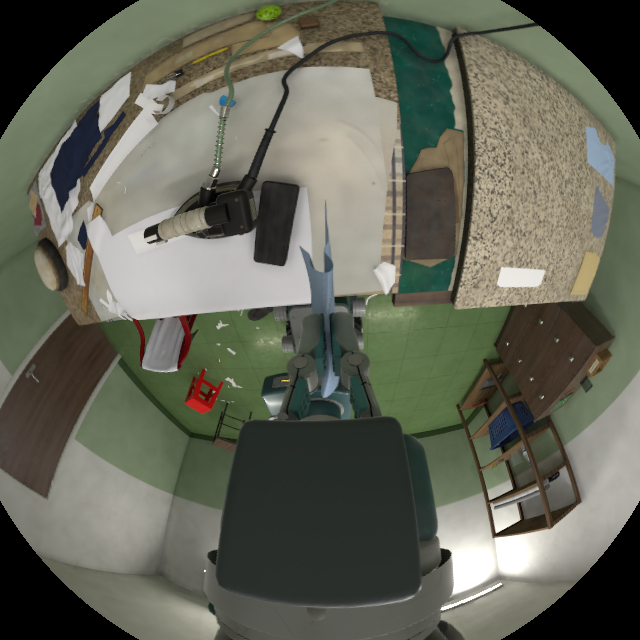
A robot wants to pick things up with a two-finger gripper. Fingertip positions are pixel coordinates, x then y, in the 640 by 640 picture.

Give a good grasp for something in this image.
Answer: [[291, 28], [327, 21]]

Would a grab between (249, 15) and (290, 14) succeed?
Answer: Yes

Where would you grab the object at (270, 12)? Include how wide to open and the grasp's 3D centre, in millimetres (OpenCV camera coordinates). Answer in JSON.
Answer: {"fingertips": [[252, 19], [286, 10]], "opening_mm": 65, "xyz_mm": [-94, -568, 101]}

